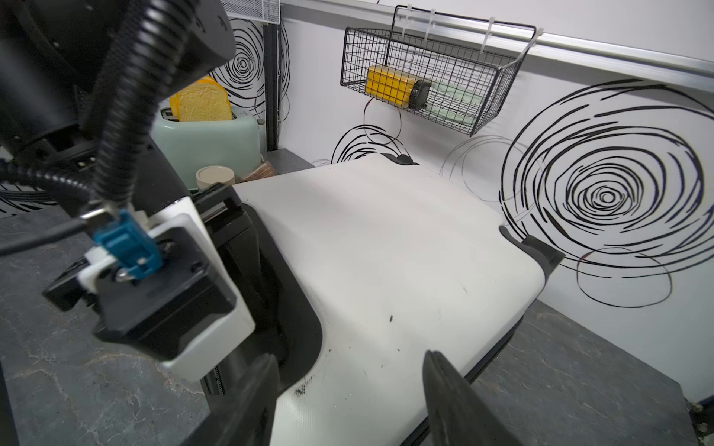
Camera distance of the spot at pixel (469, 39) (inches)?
17.4
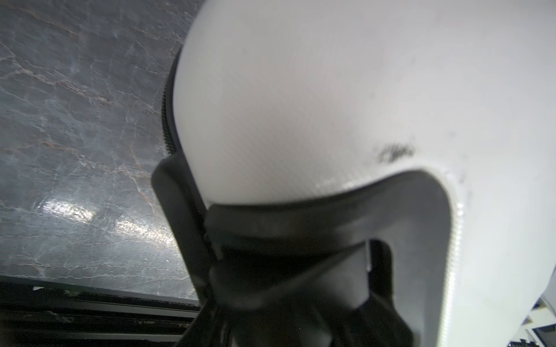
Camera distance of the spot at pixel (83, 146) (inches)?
6.8
